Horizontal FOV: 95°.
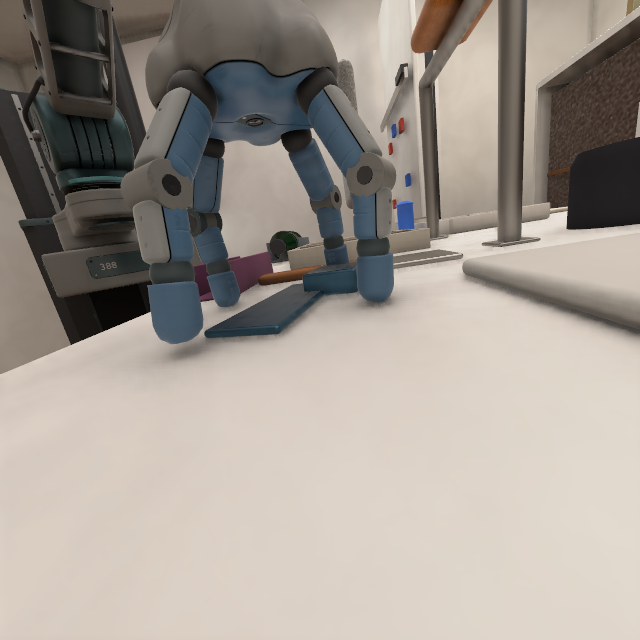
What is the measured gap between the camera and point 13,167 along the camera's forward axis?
66.5cm

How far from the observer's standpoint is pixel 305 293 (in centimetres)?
21.6

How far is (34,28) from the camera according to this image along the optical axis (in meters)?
0.348

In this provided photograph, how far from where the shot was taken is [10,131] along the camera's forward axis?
653 mm

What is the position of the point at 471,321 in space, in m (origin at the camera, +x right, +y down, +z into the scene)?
(0.062, 0.001, 0.120)

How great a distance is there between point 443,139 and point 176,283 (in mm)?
3189

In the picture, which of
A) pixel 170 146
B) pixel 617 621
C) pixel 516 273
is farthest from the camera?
pixel 516 273

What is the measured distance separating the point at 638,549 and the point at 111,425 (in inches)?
4.42

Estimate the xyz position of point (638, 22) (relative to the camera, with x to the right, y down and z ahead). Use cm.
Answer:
(117.9, -110.1, 108.2)

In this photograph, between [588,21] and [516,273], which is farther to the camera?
[588,21]

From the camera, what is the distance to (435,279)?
21.3cm

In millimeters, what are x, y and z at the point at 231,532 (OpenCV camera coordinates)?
(-14, 34, 47)

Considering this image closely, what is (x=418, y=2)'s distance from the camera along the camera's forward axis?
2.270 meters

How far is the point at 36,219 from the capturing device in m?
0.688

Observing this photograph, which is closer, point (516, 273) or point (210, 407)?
point (210, 407)

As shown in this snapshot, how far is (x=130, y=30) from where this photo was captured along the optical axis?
2474mm

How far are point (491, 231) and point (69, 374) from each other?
65.8cm

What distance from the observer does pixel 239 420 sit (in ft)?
0.254

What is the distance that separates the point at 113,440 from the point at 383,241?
0.143 metres

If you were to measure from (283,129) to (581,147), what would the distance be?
1.897m

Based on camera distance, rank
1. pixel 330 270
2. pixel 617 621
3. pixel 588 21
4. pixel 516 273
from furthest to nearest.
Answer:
pixel 588 21
pixel 330 270
pixel 516 273
pixel 617 621

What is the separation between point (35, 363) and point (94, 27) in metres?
0.459

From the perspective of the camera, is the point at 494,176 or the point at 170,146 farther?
the point at 494,176
